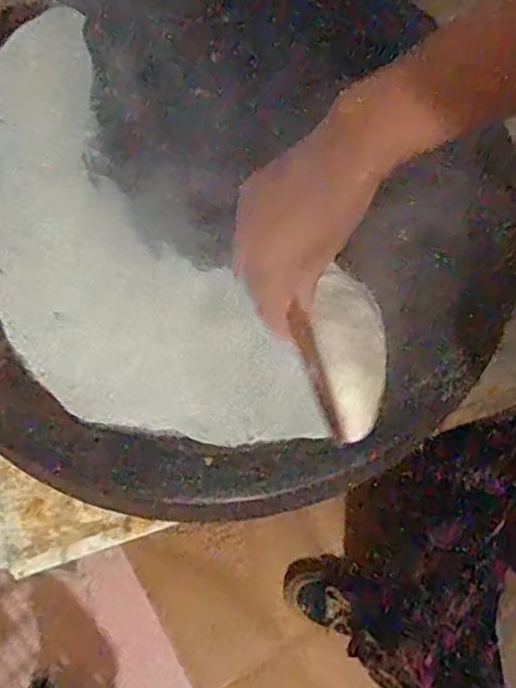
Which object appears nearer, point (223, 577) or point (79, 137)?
point (79, 137)

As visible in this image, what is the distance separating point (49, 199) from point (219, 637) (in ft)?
3.079

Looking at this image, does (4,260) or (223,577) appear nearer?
(4,260)

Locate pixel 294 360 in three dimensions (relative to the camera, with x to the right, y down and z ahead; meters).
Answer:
(0.029, 0.011, 0.474)

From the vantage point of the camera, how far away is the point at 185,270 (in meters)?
0.490

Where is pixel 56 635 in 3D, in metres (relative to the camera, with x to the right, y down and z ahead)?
(-0.367, 0.523, 1.168)

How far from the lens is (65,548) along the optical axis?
70.9 cm

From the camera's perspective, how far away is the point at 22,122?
518 millimetres

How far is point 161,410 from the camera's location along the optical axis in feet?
1.535

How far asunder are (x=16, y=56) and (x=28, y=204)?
0.151 metres

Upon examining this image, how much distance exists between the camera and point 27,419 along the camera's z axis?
0.467 m

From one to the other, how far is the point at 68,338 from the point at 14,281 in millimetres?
65

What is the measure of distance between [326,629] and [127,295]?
88.5 centimetres

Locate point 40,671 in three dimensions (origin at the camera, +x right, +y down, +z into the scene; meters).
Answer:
(-0.383, 0.570, 1.141)

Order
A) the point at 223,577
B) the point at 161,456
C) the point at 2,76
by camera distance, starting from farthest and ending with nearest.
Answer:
the point at 223,577
the point at 2,76
the point at 161,456

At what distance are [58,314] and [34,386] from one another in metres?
0.059

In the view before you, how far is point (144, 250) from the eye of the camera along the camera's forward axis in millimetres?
495

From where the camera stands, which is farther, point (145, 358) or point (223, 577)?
point (223, 577)

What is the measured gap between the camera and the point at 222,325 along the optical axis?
483 mm

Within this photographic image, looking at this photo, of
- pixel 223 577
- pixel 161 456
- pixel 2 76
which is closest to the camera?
pixel 161 456

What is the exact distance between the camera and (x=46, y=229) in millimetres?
496

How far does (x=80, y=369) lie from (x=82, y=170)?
17.1 cm

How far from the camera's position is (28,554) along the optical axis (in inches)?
27.77
